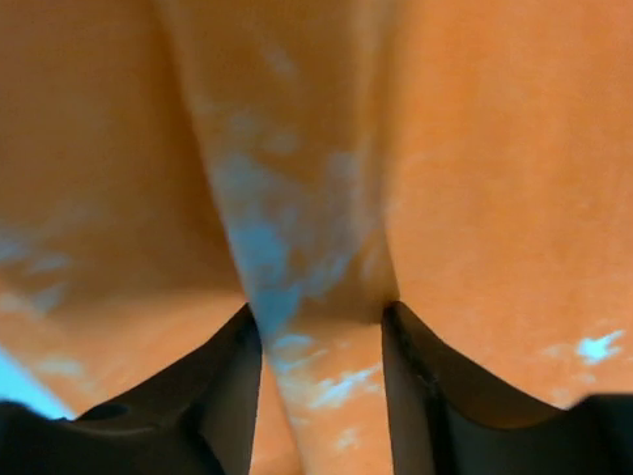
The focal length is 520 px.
Q: Point to the cloth.
A: x=527, y=111
Q: depth from camera for point x=436, y=463
Report lengths in mm. Just the number.
A: 71
Q: Measure how far point x=204, y=386 and point x=135, y=38 are from each other. Report lengths in mm. Just the number.
A: 63
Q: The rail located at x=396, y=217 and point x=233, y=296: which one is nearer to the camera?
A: not in the image
